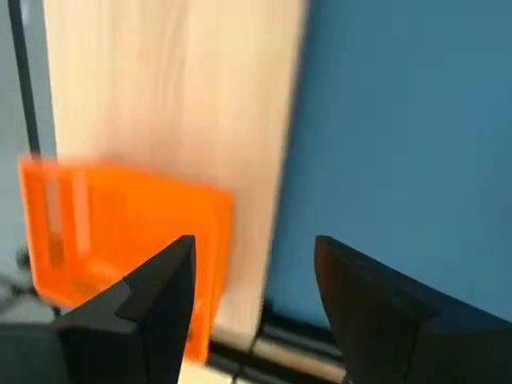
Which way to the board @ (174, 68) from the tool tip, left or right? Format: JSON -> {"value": "left"}
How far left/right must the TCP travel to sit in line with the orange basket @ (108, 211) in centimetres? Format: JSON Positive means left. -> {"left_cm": 10.9}
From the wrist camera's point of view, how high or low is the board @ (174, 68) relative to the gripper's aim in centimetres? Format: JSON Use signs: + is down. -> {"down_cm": -5.6}
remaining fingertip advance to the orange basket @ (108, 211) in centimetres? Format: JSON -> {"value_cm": 17.3}
